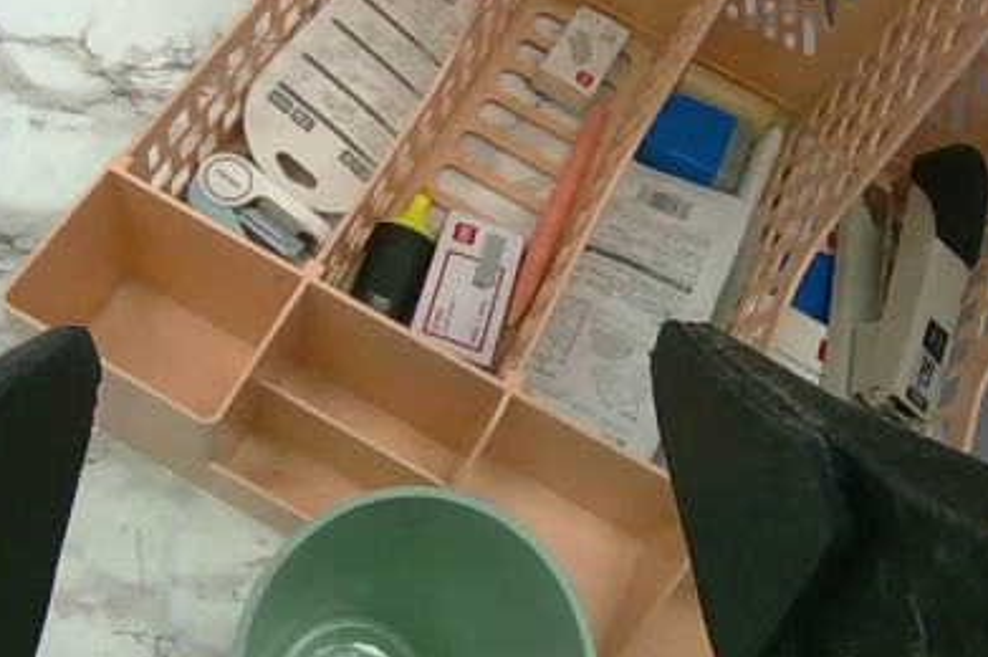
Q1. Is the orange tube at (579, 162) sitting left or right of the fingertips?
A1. Right.

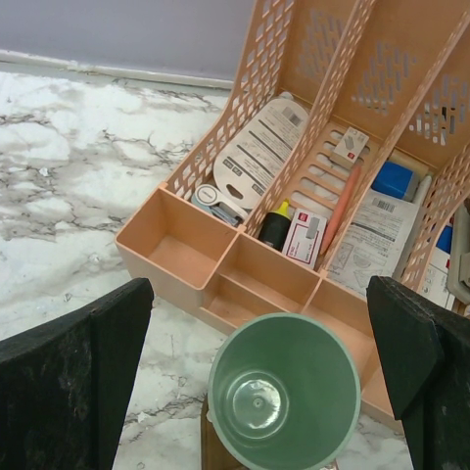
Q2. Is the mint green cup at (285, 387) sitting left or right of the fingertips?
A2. Right.

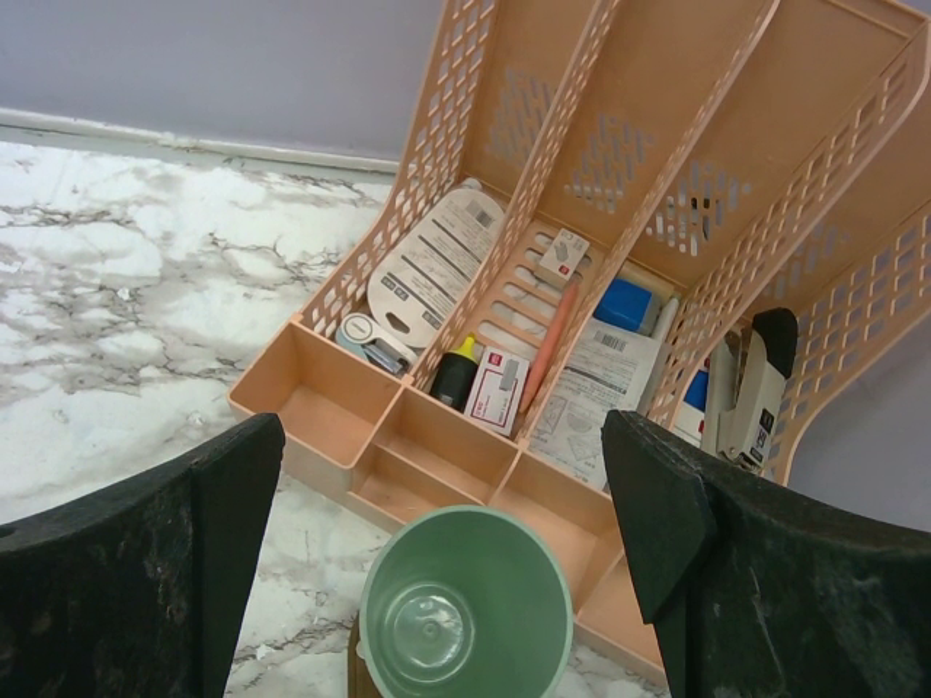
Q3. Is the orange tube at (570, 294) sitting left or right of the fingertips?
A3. Right.

